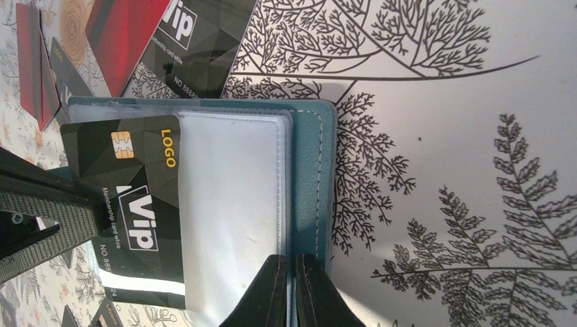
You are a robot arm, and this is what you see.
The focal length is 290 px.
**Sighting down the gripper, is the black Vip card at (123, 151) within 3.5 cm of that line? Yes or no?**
no

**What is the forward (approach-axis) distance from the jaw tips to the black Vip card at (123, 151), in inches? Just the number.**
1.4

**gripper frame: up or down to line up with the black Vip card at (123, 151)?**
up

